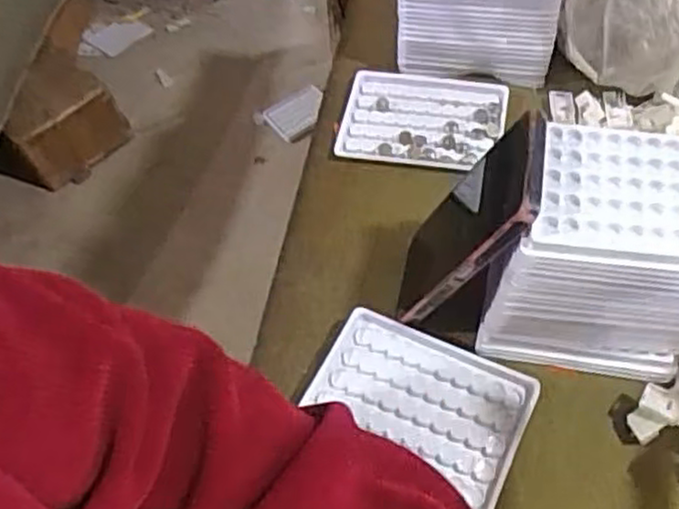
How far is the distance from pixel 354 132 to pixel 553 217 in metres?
0.247

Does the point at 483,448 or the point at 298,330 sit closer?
the point at 483,448

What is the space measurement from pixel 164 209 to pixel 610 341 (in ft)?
4.168

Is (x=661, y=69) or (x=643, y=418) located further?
(x=661, y=69)

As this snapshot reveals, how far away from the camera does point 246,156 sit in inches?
59.62

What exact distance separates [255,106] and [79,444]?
4.537ft

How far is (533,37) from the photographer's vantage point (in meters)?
0.565

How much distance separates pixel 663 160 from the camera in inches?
15.19

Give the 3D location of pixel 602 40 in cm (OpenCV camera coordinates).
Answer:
(21.1, -17.3, 55.4)

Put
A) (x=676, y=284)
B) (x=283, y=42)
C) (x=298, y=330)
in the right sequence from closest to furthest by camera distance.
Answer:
(x=676, y=284) → (x=298, y=330) → (x=283, y=42)

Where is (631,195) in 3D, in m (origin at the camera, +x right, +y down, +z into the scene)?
(0.159, -0.032, 0.377)

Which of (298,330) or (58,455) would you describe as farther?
(298,330)

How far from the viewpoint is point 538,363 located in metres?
0.463

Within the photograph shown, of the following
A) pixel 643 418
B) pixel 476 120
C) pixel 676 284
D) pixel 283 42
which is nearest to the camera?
pixel 676 284

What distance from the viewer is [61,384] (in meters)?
0.290

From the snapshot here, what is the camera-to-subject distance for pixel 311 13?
1.661 metres

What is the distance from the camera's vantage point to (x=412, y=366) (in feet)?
1.518

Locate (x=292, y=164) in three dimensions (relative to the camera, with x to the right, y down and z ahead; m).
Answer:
(-0.085, -0.181, 1.485)

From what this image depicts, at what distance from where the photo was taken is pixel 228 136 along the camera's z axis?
5.061ft

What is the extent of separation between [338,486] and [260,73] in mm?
1435

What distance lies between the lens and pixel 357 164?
1.878 feet

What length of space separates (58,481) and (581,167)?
0.930 ft

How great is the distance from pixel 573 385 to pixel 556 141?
16.2cm
